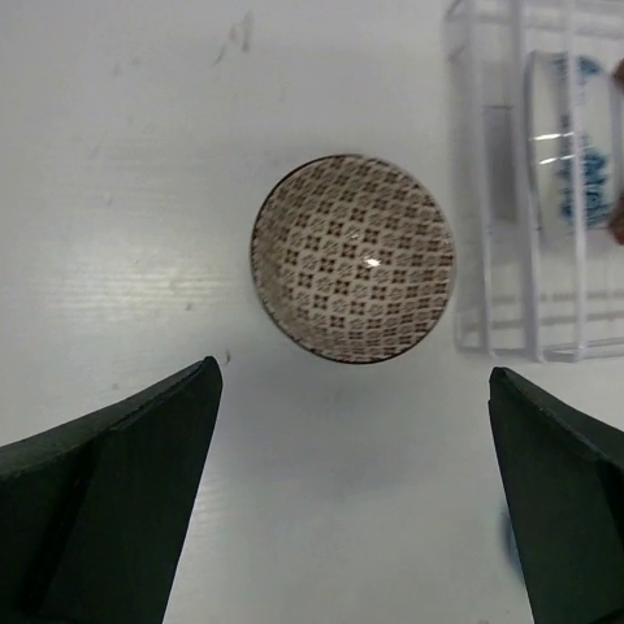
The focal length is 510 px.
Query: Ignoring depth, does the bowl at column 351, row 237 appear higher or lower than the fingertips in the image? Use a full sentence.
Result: In the image, the bowl at column 351, row 237 appears higher than the fingertips.
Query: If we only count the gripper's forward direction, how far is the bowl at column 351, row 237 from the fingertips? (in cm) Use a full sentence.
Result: The forward offset of the bowl at column 351, row 237 from the gripper's fingertips along the gripper's axis is 16.9 centimeters.
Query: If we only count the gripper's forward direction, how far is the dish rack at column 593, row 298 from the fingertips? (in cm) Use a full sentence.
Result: The forward offset of the dish rack at column 593, row 298 from the gripper's fingertips along the gripper's axis is 20.2 centimeters.
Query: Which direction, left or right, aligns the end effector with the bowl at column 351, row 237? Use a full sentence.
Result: Compared with the jaws, the bowl at column 351, row 237 is off to the left.
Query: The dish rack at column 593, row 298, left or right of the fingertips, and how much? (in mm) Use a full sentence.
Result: Laterally, the dish rack at column 593, row 298 lies away from the gripper tips by 187 millimeters to the right.
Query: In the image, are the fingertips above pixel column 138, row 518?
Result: Yes.
